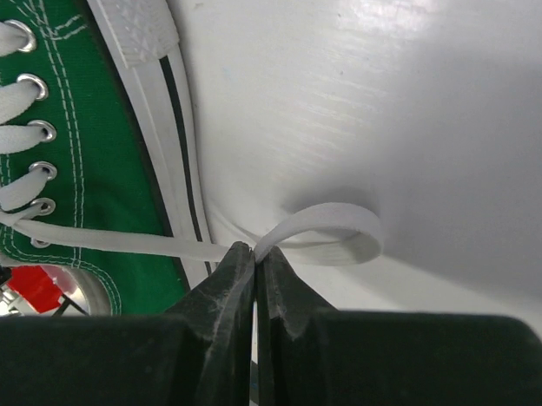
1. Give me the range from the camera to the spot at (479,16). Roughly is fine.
0.08 meters
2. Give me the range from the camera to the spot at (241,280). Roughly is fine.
0.10 meters
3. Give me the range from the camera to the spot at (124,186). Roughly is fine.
0.16 meters
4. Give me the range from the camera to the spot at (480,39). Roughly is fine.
0.08 meters
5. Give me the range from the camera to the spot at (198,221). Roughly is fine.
0.19 meters
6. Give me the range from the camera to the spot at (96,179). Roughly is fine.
0.15 meters
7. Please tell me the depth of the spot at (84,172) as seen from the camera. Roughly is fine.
0.15 meters
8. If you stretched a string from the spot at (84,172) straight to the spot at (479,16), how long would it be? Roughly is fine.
0.14 meters
